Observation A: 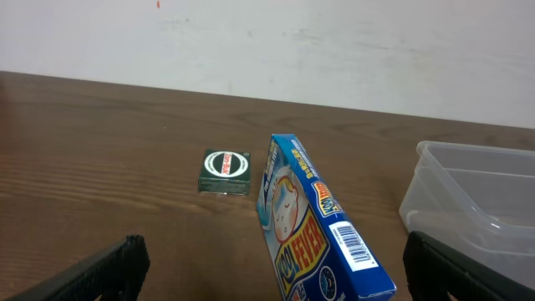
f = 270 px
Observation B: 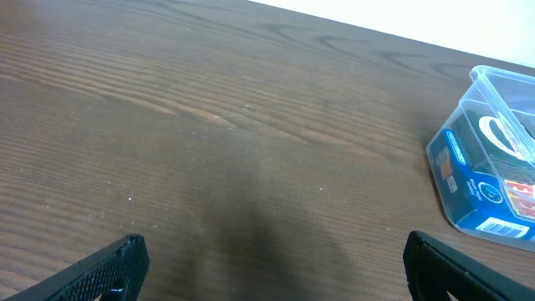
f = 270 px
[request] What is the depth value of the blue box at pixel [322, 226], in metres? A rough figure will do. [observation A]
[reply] 0.18 m
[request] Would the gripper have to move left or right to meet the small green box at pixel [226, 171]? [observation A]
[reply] left
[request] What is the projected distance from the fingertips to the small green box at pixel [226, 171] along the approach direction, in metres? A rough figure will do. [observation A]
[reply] 0.22 m
